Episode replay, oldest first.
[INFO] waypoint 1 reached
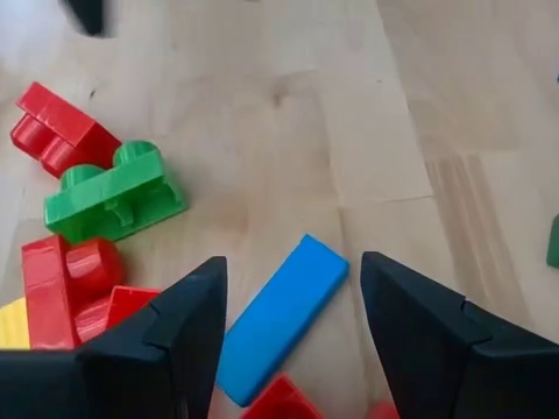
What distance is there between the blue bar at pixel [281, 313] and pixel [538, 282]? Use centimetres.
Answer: 11.1 cm
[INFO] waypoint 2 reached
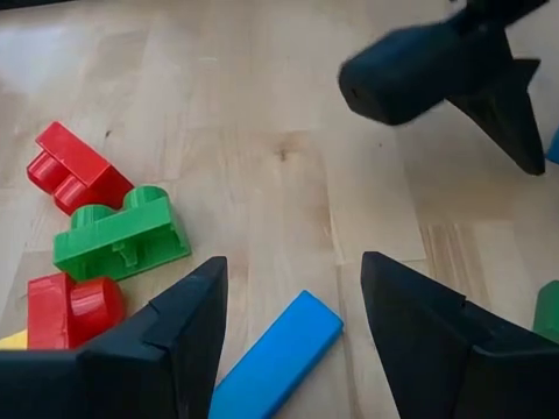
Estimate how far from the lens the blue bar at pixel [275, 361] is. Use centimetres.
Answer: 16.5 cm
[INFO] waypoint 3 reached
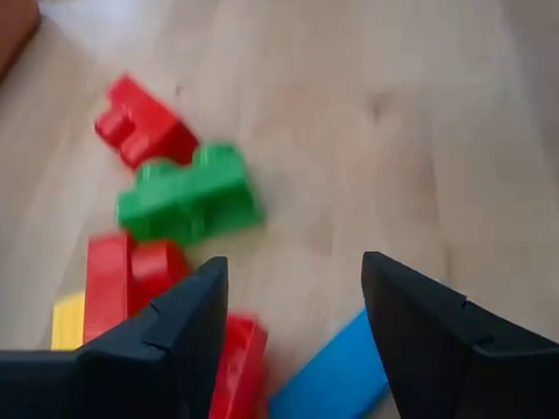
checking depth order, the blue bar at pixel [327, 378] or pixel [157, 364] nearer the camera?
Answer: Pixel [157, 364]
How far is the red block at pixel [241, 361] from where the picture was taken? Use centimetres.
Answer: 12.1 cm
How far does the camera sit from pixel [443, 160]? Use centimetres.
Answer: 18.3 cm
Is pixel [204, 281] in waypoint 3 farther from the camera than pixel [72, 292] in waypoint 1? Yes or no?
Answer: No
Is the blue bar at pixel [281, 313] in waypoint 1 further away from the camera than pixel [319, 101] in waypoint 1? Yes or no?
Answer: No
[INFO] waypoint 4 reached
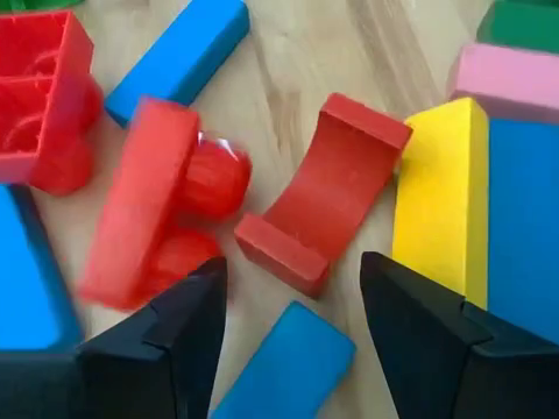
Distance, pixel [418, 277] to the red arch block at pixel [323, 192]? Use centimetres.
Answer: 4.9 cm
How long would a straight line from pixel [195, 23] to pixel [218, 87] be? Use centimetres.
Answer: 2.9 cm
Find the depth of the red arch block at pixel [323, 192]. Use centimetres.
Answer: 12.9 cm
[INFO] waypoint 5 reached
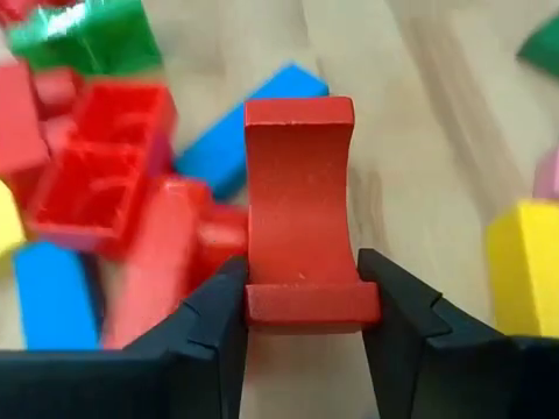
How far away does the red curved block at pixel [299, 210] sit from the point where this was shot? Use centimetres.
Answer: 10.2 cm
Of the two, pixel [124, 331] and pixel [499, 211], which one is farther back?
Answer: Pixel [499, 211]
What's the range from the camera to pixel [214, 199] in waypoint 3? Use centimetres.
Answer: 17.0 cm
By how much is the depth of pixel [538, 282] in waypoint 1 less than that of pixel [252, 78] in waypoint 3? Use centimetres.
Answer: 7.4 cm
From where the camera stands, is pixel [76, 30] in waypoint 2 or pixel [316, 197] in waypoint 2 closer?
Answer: Pixel [316, 197] in waypoint 2
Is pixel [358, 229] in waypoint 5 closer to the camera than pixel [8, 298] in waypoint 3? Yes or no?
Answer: Yes
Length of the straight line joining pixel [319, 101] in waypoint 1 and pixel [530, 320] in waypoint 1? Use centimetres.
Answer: 15.0 cm
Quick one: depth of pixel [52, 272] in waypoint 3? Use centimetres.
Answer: 19.6 cm
